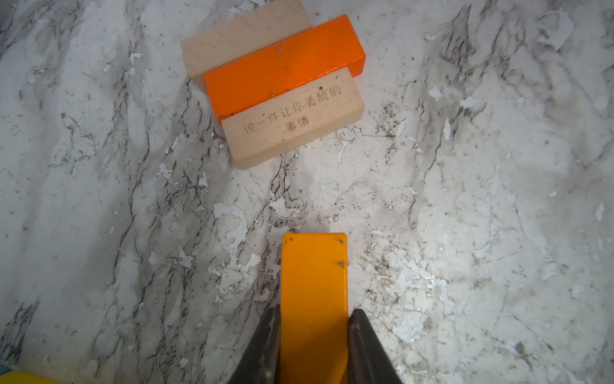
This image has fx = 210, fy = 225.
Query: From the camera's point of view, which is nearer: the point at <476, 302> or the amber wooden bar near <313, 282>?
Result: The amber wooden bar near <313, 282> sits closer.
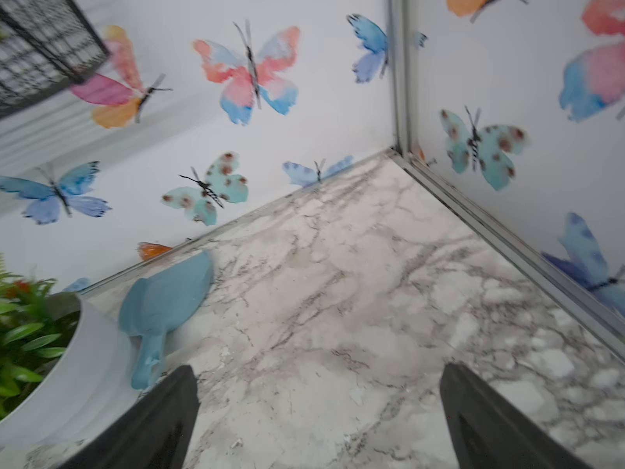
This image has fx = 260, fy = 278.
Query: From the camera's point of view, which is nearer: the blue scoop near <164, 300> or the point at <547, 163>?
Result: The point at <547, 163> sits closer.
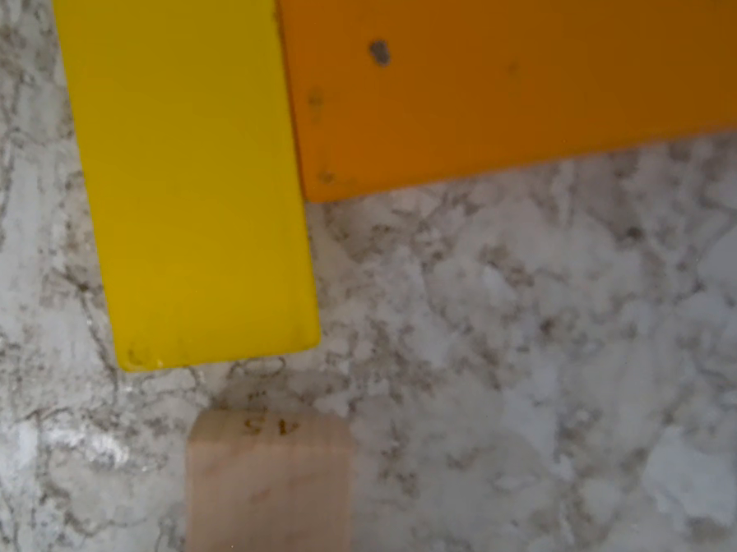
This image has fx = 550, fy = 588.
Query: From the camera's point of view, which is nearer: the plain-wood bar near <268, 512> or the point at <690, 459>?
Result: The plain-wood bar near <268, 512> sits closer.
